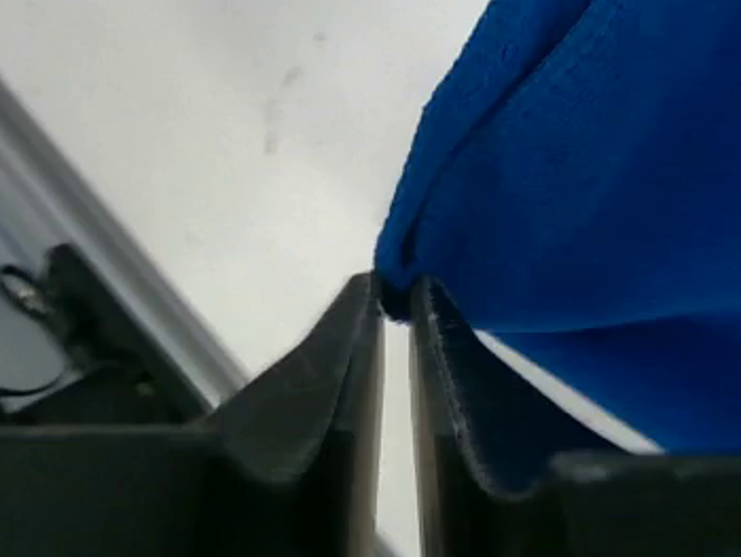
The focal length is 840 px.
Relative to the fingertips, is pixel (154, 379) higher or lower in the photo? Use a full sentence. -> In the photo, pixel (154, 379) appears lower than the fingertips.
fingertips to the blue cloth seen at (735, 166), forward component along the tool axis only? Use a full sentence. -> The axial distance from the jaws to the blue cloth is 4.6 cm.
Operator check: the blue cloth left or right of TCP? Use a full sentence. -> Relative to the gripper, the blue cloth is on the right.
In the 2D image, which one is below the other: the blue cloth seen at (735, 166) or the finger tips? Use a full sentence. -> In the 2D image, the finger tips are below the blue cloth seen at (735, 166).
